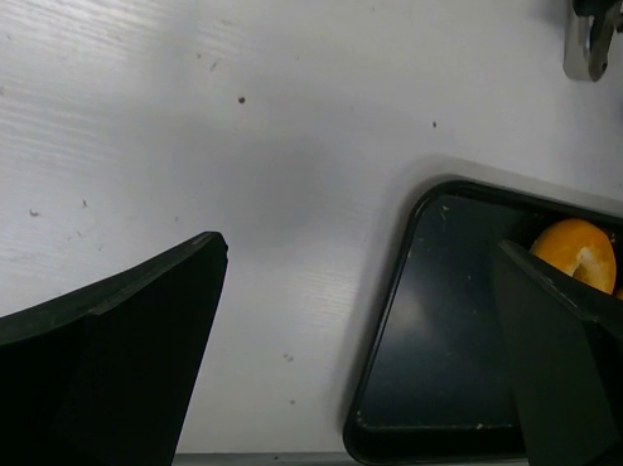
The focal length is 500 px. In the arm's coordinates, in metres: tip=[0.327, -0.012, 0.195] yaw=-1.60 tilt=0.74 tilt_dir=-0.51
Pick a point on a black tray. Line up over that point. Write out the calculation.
Black tray: at (431, 403)
Going straight down, the gripper lands at: (255, 152)
Error right in the picture ≈ 0.138 m
Error up in the picture ≈ -0.229 m
Picture right, in the arm's axes = (cos(yaw), sin(yaw)) = (cos(-1.60), sin(-1.60)) = (-0.029, -1.000)
Picture up, in the arm's axes = (-sin(yaw), cos(yaw)) = (1.000, -0.029)
Move = error right × picture right + error up × picture up = 0.138 × (-0.029, -1.000) + (-0.229) × (1.000, -0.029) = (-0.233, -0.131) m
Target = tip + move = (0.327, -0.012) + (-0.233, -0.131) = (0.094, -0.143) m
Length of the move = √((-0.233)² + (-0.131)²) = 0.267 m
Lined up before the move (within 0.02 m)? 0.267 ≥ 0.02, so no
